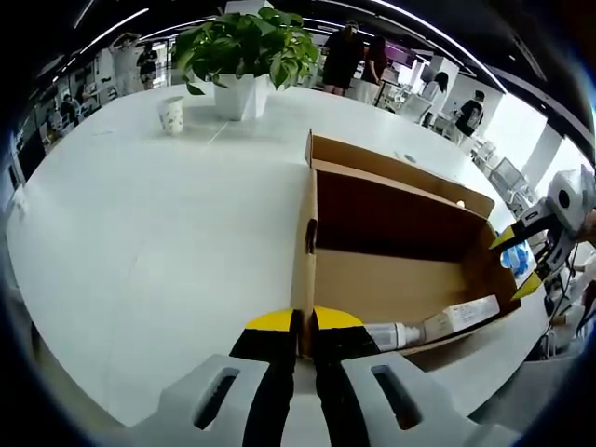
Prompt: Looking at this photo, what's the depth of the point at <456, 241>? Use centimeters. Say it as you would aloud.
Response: twenty-four centimetres

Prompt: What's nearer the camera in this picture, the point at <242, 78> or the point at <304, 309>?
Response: the point at <304, 309>

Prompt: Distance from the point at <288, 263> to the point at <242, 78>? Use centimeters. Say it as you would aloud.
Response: forty centimetres

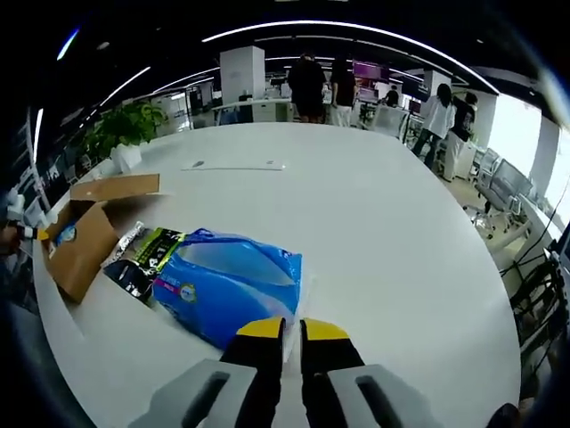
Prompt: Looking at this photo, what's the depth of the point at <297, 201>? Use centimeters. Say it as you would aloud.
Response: thirty-one centimetres

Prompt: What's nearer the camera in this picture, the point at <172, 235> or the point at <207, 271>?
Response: the point at <207, 271>

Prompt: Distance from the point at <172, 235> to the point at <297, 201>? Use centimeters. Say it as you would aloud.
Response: twenty-one centimetres

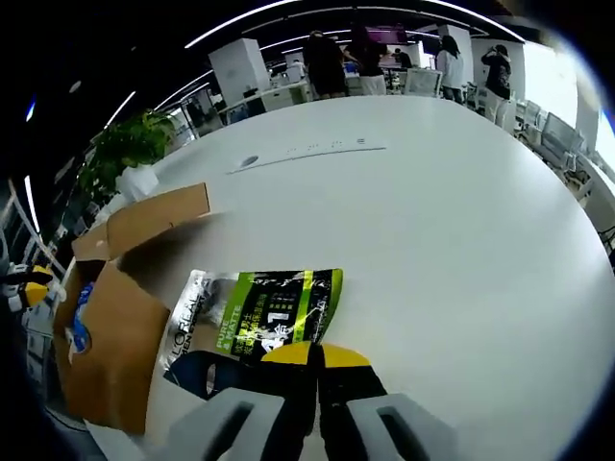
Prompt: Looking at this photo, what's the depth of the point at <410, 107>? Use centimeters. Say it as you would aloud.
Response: forty-six centimetres

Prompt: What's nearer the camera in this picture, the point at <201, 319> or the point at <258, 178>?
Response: the point at <201, 319>

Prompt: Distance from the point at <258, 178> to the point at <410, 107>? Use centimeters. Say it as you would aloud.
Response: fifty-three centimetres

